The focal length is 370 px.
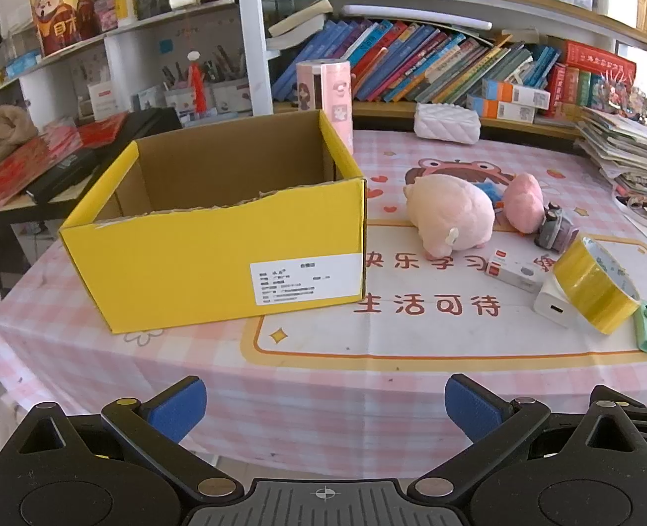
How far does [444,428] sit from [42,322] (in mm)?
415

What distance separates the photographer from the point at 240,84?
835 mm

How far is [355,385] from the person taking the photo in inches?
9.97

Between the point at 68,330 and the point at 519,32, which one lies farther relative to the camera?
the point at 519,32

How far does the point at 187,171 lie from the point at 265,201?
0.23 metres

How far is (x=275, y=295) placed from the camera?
30.0 centimetres

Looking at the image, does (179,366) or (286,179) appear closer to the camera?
(179,366)

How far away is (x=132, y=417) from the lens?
0.268 ft

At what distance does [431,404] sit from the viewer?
0.817ft

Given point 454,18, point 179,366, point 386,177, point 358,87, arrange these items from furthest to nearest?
point 358,87 → point 454,18 → point 386,177 → point 179,366

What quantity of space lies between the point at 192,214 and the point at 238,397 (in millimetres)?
150

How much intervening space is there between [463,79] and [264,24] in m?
0.44

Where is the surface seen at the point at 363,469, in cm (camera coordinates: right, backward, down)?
(4.0, -33.1, 20.6)

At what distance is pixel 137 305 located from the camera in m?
0.28

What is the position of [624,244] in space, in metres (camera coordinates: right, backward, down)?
(0.404, -0.378, -0.034)

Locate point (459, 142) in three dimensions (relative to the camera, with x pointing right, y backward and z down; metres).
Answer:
(0.253, -0.640, -0.229)

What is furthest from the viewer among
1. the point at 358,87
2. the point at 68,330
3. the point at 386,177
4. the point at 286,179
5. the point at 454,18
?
the point at 358,87

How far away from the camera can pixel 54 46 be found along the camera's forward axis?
0.67m

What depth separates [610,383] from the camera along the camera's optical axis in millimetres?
226

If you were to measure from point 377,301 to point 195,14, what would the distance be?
2.879ft

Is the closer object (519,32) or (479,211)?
(479,211)

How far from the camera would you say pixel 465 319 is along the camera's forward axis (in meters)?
0.30

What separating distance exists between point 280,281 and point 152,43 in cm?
98.7
